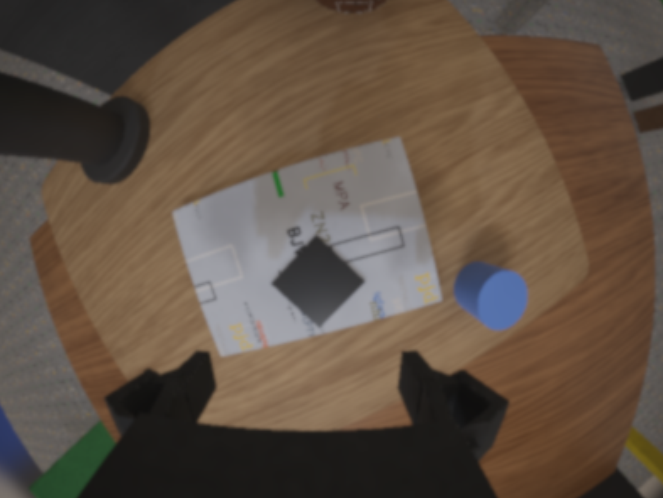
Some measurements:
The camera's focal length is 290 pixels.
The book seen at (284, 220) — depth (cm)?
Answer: 21.2 centimeters
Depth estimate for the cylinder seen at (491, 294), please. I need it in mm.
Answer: 181 millimeters
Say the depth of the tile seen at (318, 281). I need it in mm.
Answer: 212 millimeters
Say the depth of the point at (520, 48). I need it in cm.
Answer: 20.6 centimeters
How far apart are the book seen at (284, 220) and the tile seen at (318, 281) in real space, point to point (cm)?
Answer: 5.1 centimeters
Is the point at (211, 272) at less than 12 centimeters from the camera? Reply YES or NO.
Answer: NO
